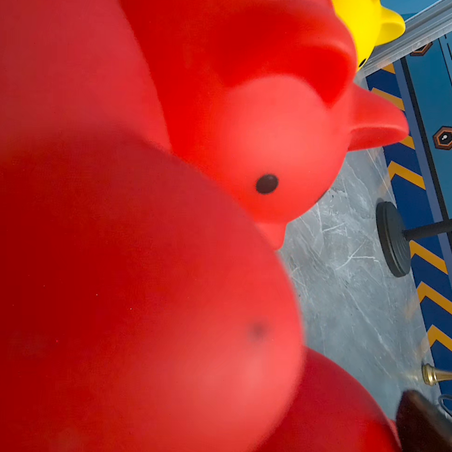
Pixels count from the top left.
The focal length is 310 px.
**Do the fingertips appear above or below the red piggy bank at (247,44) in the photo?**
below

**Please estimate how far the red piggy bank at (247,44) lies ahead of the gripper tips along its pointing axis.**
about 2.6 cm

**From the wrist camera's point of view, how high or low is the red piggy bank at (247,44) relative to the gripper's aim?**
9.2 cm up

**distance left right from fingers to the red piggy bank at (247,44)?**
0.1 cm to the left

